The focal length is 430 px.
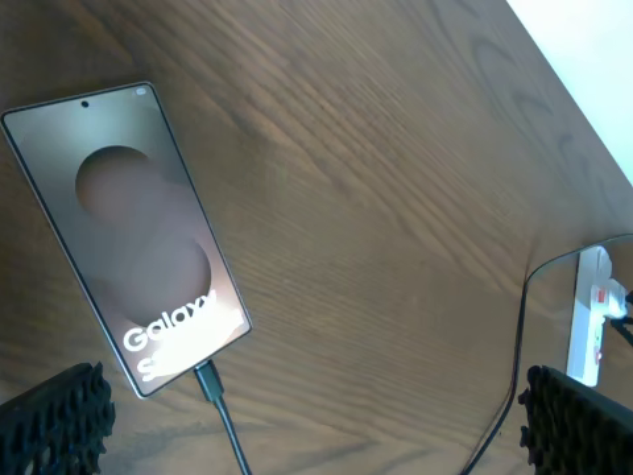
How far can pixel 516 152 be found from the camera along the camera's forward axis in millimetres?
539

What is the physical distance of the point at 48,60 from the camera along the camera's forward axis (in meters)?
0.22

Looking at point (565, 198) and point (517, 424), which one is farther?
point (565, 198)

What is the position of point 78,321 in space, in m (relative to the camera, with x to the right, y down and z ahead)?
(-0.124, 0.044, 0.225)

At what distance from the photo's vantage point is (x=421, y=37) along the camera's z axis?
1.381ft

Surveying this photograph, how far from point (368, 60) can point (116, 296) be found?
278mm

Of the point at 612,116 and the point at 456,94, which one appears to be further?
the point at 612,116

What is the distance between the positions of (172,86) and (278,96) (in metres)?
0.08

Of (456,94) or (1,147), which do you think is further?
(456,94)

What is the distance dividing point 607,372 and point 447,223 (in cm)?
51.9

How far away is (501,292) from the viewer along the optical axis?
1.644 ft

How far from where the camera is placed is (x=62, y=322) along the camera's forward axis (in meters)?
0.22

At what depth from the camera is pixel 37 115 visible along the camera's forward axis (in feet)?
0.69

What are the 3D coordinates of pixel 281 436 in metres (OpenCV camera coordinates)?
(-0.024, 0.140, 0.301)

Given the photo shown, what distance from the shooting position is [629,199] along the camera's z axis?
83.7 cm

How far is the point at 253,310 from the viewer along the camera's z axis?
0.29 metres

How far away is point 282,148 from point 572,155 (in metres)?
0.55

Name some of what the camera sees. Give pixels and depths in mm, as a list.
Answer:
- flat tan-brown rectangular phone [125,238]: 240 mm
